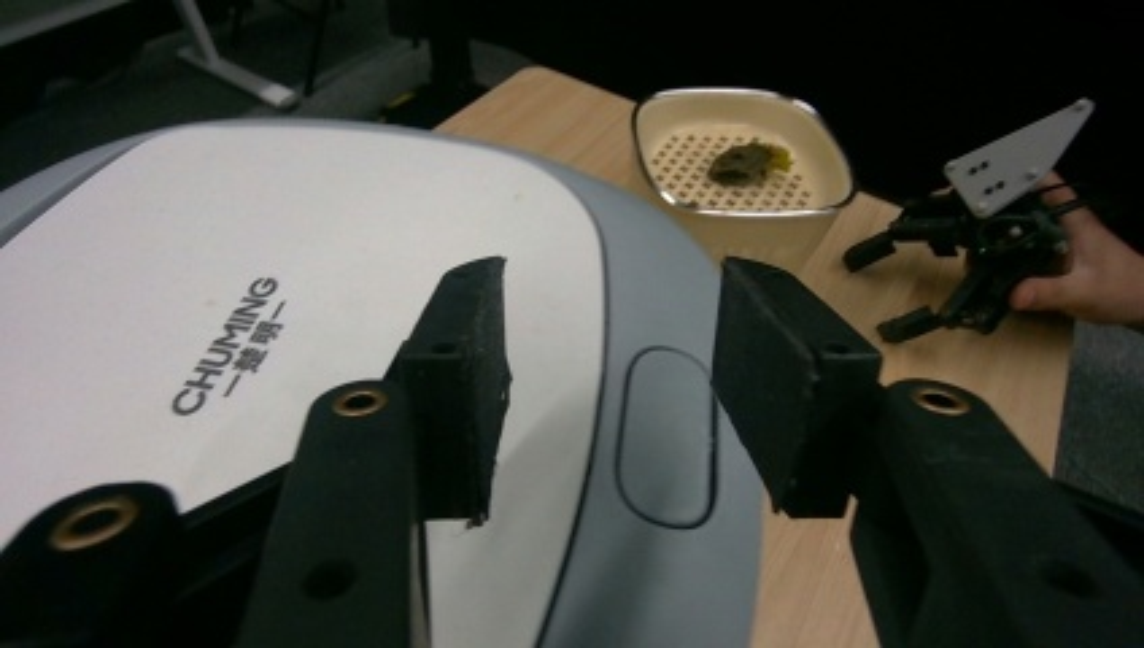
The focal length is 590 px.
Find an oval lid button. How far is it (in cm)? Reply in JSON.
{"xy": [665, 436], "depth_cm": 12.2}
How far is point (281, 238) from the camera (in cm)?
14.7
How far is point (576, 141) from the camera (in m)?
0.614
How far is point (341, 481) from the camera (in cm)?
6.0
